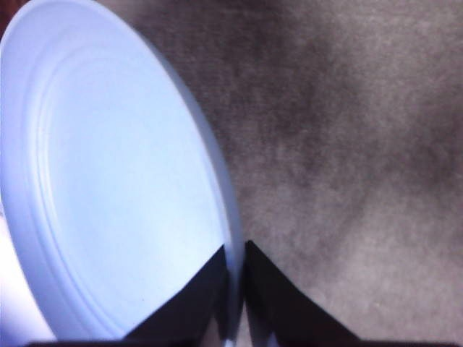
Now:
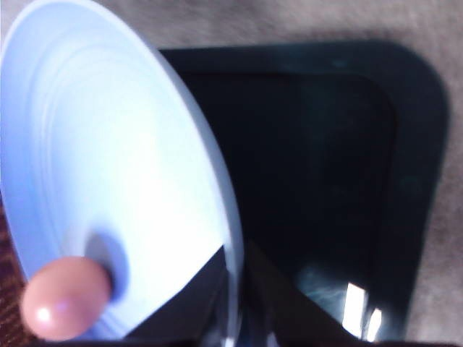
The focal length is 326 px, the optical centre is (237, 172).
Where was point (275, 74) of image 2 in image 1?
out of view
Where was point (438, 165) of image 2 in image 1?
out of view
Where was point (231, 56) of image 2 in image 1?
out of view
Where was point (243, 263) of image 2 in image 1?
on the gripper
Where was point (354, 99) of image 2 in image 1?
out of view
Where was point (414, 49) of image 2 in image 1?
out of view
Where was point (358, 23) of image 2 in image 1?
out of view
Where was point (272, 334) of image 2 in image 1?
on the gripper
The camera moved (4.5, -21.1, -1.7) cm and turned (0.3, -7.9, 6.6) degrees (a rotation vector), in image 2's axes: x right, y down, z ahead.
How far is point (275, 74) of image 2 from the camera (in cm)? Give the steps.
In image 1: out of view, so can't triangulate
Depth by eye ≈ 11.4 cm
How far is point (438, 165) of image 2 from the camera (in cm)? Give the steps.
In image 1: out of view, so can't triangulate
Depth by eye ≈ 9.1 cm
